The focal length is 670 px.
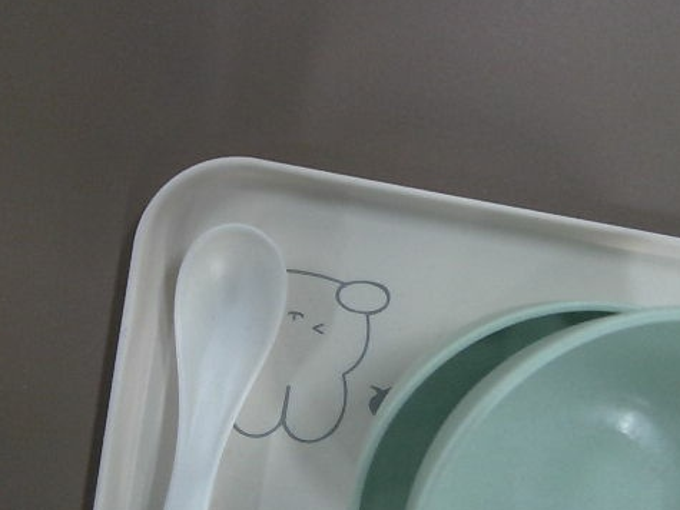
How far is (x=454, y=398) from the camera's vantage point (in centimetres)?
22.6

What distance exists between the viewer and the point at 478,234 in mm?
239

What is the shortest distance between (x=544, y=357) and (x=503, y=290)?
0.06 m

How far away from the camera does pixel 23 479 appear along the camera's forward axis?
0.24 meters

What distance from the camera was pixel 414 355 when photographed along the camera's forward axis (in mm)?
242

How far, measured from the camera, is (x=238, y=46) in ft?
0.74

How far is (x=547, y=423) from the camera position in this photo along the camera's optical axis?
199 millimetres

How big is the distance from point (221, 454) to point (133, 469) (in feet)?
0.10

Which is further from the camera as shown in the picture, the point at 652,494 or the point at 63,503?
the point at 63,503

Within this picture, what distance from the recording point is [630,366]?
192 mm

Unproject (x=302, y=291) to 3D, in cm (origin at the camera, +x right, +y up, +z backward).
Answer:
(-1.3, -1.3, -23.6)

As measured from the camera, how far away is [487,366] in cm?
22.8

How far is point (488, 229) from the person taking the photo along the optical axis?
9.41 inches

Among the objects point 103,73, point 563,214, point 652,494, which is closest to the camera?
point 652,494

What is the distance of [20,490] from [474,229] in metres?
0.19

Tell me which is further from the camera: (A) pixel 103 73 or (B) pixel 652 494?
(A) pixel 103 73

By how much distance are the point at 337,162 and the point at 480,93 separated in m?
0.06

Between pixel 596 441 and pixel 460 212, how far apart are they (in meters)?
0.09

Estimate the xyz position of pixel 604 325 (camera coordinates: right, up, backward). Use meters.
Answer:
(0.074, -0.020, -0.184)

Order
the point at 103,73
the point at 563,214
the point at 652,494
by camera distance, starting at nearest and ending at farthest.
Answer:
the point at 652,494 < the point at 103,73 < the point at 563,214

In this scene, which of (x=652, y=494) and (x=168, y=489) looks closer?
(x=652, y=494)

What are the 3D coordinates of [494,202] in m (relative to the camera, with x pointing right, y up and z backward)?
(0.056, 0.019, -0.241)

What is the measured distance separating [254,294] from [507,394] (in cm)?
8.5
